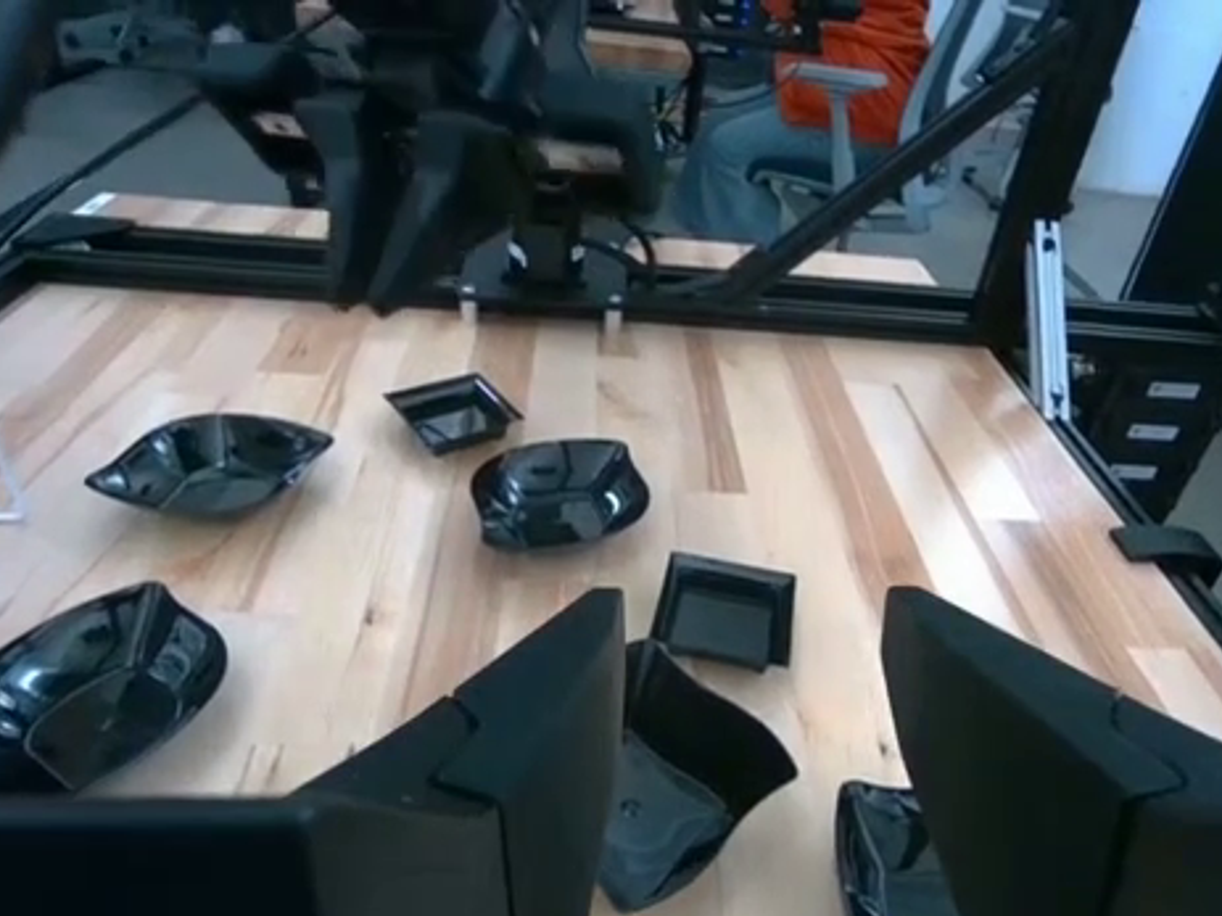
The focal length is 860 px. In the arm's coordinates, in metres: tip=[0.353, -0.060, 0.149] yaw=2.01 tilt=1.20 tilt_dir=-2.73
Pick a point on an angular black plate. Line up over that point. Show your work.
Angular black plate: pixel (98, 685)
Where the gripper would land: below the image
Offset right in the image ≈ -0.214 m
Offset up in the image ≈ 0.116 m
Image right, in the arm's axes = (cos(yaw), sin(yaw)) = (cos(2.01), sin(2.01)) = (-0.425, 0.905)
Image up, in the arm's axes = (-sin(yaw), cos(yaw)) = (-0.905, -0.425)
Move = offset right × image right + offset up × image up = -0.214 × (-0.425, 0.905) + 0.116 × (-0.905, -0.425) = (-0.014, -0.243) m
Goal = tip + move = (0.353, -0.060) + (-0.014, -0.243) = (0.339, -0.303) m
Distance to move = √((-0.014)² + (-0.243)²) = 0.243 m
Lined up already (within 0.02 m)? 0.243 ≥ 0.02, so no
